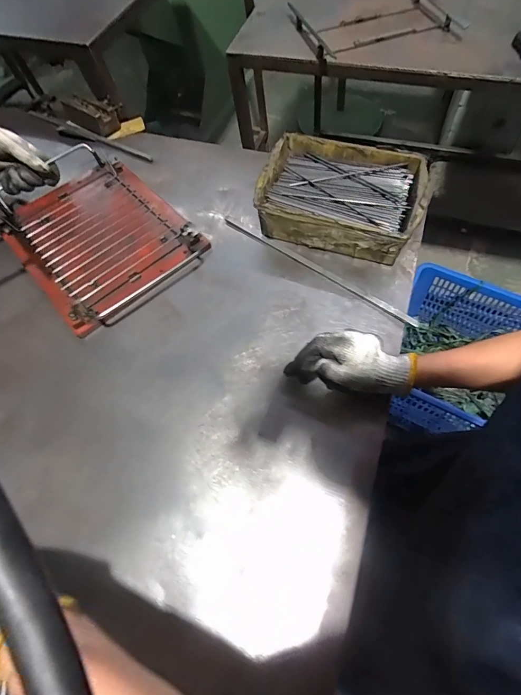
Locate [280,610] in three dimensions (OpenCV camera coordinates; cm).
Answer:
(2.3, 27.9, 40.8)

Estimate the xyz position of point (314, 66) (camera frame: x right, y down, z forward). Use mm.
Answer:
(105, -542, 668)

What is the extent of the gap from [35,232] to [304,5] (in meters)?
0.839

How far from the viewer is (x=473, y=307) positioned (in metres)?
1.056

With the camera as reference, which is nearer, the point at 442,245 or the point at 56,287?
the point at 56,287

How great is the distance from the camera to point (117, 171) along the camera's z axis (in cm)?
68.8

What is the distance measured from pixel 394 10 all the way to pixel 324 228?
1.945ft

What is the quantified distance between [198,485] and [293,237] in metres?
0.387

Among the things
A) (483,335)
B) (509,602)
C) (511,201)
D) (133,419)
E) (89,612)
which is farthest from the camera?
(511,201)

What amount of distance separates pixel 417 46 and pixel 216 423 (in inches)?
30.62

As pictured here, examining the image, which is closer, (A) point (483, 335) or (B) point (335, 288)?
(B) point (335, 288)

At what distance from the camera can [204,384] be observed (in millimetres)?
515

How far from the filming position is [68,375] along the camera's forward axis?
1.723ft

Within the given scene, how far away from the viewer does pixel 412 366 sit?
0.437 m

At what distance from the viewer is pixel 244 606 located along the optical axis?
16.30 inches

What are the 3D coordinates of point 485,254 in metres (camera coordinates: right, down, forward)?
(0.861, -0.357, 1.316)

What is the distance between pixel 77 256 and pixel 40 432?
292 mm

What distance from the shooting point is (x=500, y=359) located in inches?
15.88

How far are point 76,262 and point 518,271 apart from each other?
1425 mm

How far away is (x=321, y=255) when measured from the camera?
0.585m

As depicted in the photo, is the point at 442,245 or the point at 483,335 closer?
the point at 483,335

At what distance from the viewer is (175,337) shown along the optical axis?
1.798 ft

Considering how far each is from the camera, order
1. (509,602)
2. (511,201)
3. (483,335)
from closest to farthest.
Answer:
1. (509,602)
2. (483,335)
3. (511,201)
